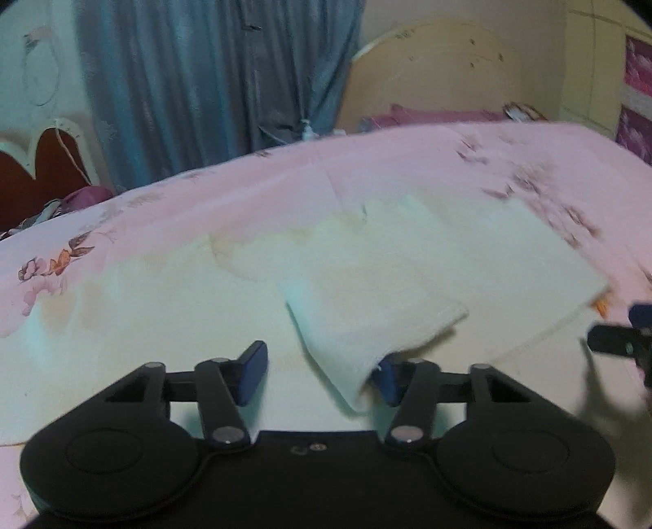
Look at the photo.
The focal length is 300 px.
Would you say point (173, 294) lies more than 120 millimeters from where the camera is?
A: Yes
B: No
A
So how far away from us is point (340, 221) in this picture?
A: 176 millimeters
B: 263 millimeters
B
Point (510, 126): less than 1000 millimeters from camera?
A: Yes
B: No
A
What distance separates point (263, 330) from the camera?
A: 86 millimeters
B: 394 millimeters
C: 184 millimeters
C
Give the 3D distance separating point (173, 294) and point (510, 126).
A: 276 millimeters
B: 675 millimeters
C: 177 millimeters
D: 432 millimeters
B
I want the one farther from the camera, point (475, 234) or point (302, 387).
A: point (475, 234)
B: point (302, 387)
A
Estimate the camera's range to point (382, 207).
A: 272 millimeters
B: 184 millimeters
A
